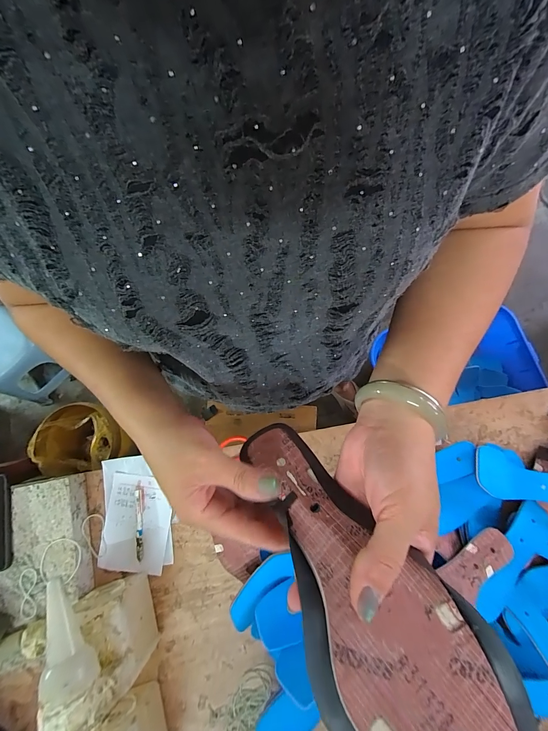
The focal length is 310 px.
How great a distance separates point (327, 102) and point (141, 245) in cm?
10.8

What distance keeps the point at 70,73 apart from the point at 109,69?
0.02m

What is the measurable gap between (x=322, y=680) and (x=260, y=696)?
0.57 m

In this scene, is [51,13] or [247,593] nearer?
[51,13]

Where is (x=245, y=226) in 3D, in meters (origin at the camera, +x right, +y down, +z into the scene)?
(-0.015, -0.072, 0.162)

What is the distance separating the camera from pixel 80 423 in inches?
43.13

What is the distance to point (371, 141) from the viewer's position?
5.38 inches

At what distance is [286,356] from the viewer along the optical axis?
0.899ft

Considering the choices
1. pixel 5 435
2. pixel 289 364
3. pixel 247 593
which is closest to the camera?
pixel 289 364

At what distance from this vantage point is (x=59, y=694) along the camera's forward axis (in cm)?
40.1

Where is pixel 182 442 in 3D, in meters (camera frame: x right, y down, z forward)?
(-0.070, 0.059, 0.237)

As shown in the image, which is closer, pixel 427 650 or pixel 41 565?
pixel 427 650

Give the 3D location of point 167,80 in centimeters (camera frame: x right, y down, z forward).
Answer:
(-4.4, -11.7, 12.7)

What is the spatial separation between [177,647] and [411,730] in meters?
0.59

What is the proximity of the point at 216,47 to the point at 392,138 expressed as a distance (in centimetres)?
8.0

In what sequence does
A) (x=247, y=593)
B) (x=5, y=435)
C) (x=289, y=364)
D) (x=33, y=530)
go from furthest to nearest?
1. (x=5, y=435)
2. (x=33, y=530)
3. (x=247, y=593)
4. (x=289, y=364)

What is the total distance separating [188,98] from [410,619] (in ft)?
0.94

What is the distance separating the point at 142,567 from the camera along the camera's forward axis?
0.59m

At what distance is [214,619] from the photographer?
1.918 feet

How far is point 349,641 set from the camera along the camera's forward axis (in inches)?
6.84

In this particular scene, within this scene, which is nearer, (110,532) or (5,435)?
(110,532)

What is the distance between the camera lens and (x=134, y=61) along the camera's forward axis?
0.12 metres

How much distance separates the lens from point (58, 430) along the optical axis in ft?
3.73
